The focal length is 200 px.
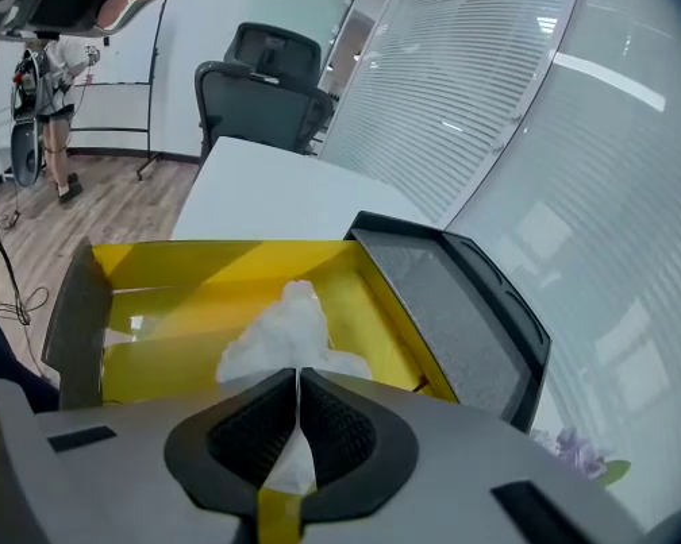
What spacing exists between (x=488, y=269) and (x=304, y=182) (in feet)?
1.09

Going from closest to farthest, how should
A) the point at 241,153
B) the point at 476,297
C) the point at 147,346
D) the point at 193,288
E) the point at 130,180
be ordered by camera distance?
the point at 147,346
the point at 193,288
the point at 476,297
the point at 241,153
the point at 130,180

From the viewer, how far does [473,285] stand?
21.6cm

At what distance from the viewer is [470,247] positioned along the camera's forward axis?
0.867ft

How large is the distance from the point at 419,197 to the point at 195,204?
628 mm

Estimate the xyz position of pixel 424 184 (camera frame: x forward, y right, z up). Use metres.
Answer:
(0.609, 0.274, 0.274)

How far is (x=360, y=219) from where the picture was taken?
17.2cm

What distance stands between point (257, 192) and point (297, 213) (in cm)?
7.1

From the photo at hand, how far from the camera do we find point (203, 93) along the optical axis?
46.2 centimetres

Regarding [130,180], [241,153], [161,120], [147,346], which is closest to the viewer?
[147,346]

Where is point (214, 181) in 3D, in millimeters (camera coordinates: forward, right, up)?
(246, -181, 134)

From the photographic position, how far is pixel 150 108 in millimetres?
983

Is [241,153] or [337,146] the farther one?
[337,146]

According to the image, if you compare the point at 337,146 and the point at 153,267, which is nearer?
the point at 153,267

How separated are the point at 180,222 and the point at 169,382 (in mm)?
162

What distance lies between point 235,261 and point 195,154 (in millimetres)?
2296

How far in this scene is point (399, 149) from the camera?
2.296 ft

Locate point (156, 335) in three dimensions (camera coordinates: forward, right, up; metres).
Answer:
(0.100, -0.121, -0.044)

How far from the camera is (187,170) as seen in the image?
1.48m

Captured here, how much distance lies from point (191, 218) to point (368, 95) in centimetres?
111.4

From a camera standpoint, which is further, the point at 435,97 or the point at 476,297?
the point at 435,97

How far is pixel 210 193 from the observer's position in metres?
0.22

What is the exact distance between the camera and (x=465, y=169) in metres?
0.49
